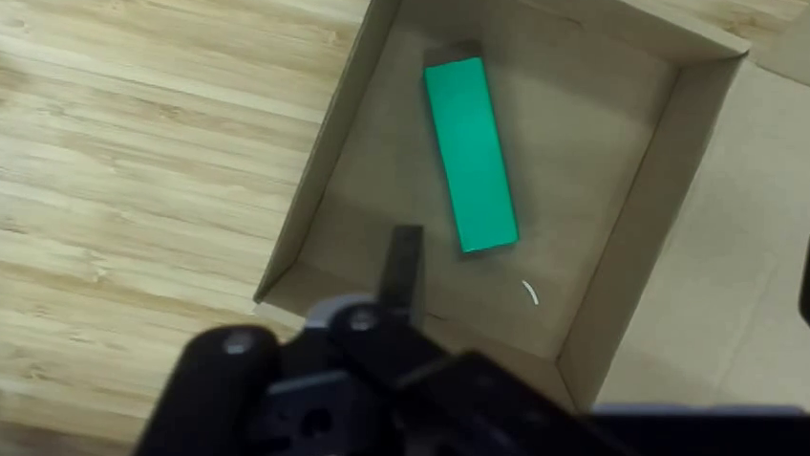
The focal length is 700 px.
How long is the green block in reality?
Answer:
8.9 centimeters.
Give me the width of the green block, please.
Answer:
About 2.8 centimeters across.
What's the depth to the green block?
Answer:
32.6 centimeters.
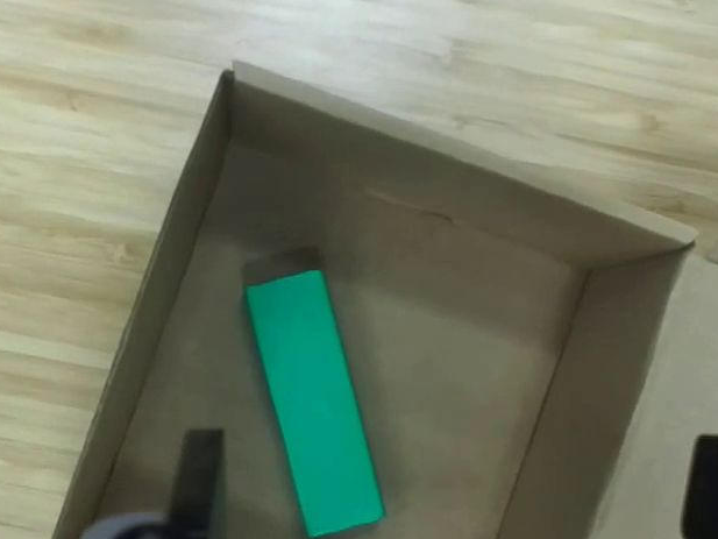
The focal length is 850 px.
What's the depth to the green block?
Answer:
29.4 centimeters.
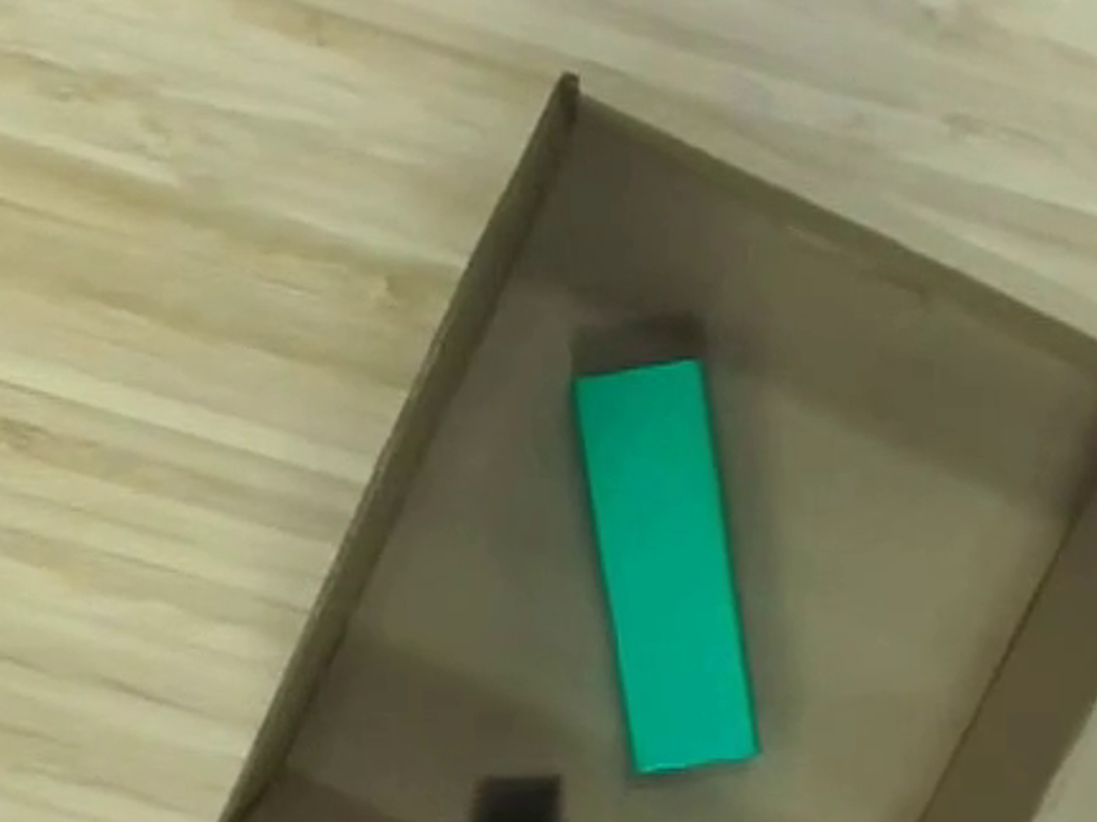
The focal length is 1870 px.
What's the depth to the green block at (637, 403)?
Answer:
40.4 centimeters.
